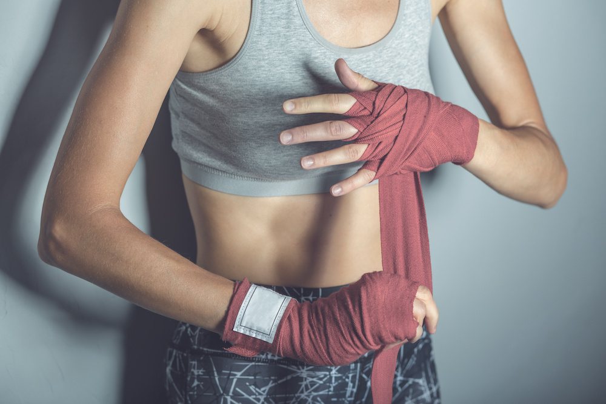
**Need depth of the red hand wrap on right hand located at (335, 322) from the camera. Answer in a sentence.**
The camera is separated from the red hand wrap on right hand located at (335, 322) by 760 mm.

**Tell me if the point at (36, 331) is farther away than the point at (412, 309).**
yes

**What distance separates the point at (243, 40) from the camera? Answer in a sentence.**
The distance from the camera to the point at (243, 40) comes out to 828 mm.

**Depth reading at the point at (287, 335)? Answer in a sentence.**
The camera sees the point at (287, 335) at a depth of 759 mm.

**How far is the red hand wrap on right hand located at (335, 322) away from the point at (412, 309)? Answer in a sentence.**
The Euclidean distance from the red hand wrap on right hand located at (335, 322) to the point at (412, 309) measures 71 mm.

**Kindly provide the distance between the point at (36, 331) and the point at (243, 40). Answer in a sentence.**
The point at (243, 40) lies at a distance from the point at (36, 331) of about 445 mm.

